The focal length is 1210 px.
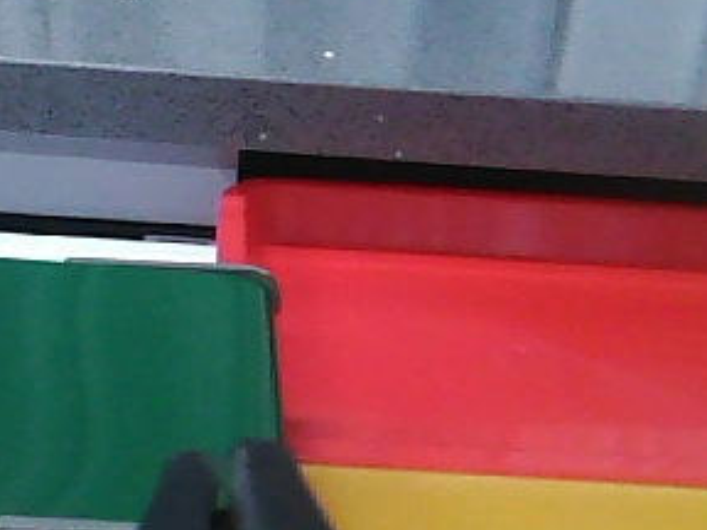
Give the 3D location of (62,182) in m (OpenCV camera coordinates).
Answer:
(-0.150, -0.042, 0.611)

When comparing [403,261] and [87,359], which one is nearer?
[87,359]

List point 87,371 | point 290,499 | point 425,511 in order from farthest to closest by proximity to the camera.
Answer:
point 425,511
point 87,371
point 290,499

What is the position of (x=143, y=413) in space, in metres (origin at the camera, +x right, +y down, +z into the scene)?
(-0.062, 0.044, 0.354)

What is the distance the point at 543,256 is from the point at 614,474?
0.23 m

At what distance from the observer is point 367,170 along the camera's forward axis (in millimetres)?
630

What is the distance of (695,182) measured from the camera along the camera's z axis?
642 millimetres

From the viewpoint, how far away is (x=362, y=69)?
2.014 ft

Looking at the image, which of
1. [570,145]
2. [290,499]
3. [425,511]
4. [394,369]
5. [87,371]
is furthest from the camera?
[570,145]

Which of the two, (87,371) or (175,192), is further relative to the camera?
(175,192)

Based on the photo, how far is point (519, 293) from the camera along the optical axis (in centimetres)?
61.1

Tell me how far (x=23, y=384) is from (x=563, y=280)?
340 mm

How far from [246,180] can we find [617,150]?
18.5 cm

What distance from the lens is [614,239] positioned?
638mm

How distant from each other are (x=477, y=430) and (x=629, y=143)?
0.19 metres

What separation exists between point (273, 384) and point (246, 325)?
36 millimetres

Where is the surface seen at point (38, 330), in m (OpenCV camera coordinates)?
(-0.103, 0.021, 0.388)

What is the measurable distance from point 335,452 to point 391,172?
244 mm

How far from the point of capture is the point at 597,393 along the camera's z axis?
53.0 cm

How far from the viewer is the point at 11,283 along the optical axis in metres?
0.41

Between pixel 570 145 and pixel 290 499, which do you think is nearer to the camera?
pixel 290 499

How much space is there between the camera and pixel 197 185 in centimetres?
61.7

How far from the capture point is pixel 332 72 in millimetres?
604
